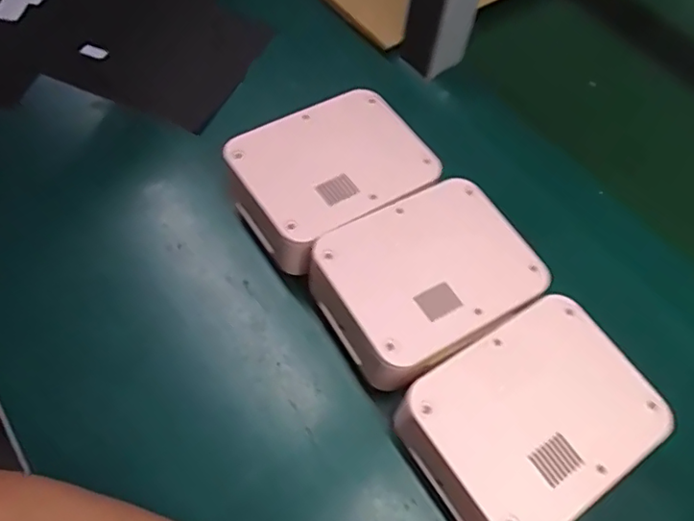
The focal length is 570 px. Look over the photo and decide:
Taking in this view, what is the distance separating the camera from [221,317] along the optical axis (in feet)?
1.268

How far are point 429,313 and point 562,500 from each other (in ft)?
0.385

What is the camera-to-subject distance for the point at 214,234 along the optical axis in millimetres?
428

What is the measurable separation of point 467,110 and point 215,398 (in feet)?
1.043

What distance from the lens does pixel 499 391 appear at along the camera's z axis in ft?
1.032

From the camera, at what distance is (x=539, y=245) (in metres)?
0.433

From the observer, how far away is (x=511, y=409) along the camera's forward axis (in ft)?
1.018

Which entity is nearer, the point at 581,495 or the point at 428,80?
the point at 581,495

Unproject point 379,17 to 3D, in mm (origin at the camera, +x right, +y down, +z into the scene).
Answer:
(50, -375, 878)

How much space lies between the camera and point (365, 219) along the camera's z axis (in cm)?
36.5

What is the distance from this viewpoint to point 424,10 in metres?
0.452

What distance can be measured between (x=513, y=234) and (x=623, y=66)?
0.273m

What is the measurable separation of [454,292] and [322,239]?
0.285 ft

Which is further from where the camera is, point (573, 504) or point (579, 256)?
point (579, 256)

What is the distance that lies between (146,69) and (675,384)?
748mm

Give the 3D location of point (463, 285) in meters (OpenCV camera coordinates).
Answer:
(0.070, 0.015, 0.346)

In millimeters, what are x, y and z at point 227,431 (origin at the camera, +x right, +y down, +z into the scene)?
(-74, 106, 354)

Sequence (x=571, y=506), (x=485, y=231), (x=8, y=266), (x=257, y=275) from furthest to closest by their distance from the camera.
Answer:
(x=8, y=266) → (x=257, y=275) → (x=485, y=231) → (x=571, y=506)

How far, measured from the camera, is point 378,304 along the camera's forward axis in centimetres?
33.0

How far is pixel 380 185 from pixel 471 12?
18.0 centimetres

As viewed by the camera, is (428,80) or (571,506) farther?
(428,80)

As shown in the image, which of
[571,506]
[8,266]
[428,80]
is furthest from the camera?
[8,266]

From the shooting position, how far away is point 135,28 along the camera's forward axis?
73.0 centimetres
